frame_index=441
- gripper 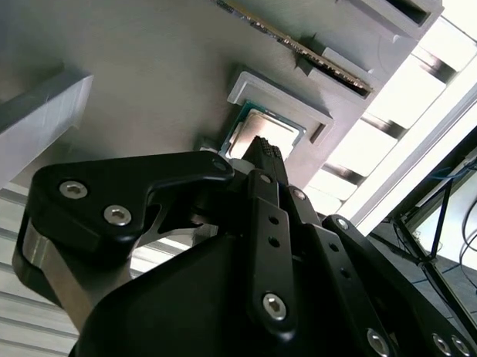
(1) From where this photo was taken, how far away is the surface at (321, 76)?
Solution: 13.9 cm.
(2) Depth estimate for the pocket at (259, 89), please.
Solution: 15.5 cm.
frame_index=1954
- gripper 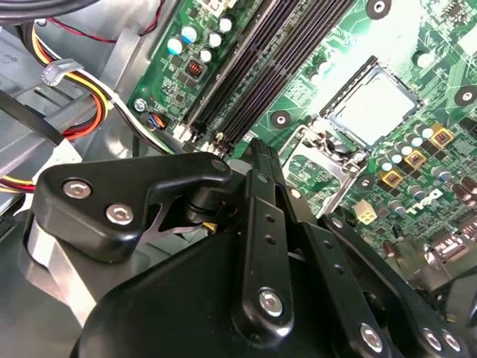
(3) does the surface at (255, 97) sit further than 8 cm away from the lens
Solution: Yes.
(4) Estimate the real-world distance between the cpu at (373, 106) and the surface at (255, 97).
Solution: 6.7 cm.
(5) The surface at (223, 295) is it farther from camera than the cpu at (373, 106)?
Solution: No.
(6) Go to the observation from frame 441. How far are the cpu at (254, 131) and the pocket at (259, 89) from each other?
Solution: 2.2 cm.
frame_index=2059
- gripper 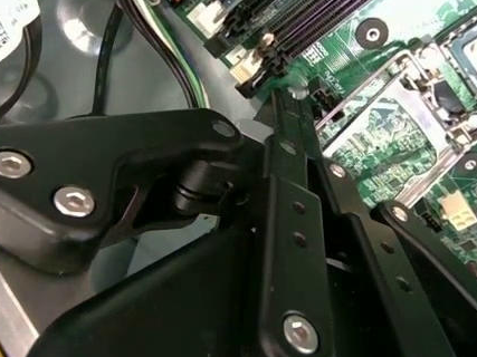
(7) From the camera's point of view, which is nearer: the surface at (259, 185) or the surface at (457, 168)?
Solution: The surface at (259, 185).
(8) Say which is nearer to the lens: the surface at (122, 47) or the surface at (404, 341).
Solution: The surface at (404, 341).
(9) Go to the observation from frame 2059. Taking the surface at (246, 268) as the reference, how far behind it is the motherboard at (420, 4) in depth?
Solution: 6.8 cm.
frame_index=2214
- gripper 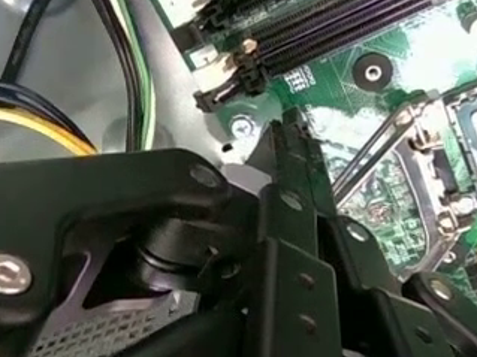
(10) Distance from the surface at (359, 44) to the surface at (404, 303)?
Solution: 9.7 cm.
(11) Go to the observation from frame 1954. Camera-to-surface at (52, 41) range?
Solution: 17.4 cm.
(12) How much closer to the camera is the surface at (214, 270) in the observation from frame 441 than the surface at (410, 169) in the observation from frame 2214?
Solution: 11.4 cm.
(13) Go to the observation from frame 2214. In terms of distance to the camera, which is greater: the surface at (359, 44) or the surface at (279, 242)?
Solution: The surface at (359, 44).
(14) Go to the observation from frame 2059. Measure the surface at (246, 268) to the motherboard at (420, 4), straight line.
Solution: 12.1 cm.
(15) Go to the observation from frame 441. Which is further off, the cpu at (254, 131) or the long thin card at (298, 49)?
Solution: The cpu.
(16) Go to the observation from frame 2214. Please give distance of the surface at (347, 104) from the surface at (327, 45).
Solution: 2.2 cm.
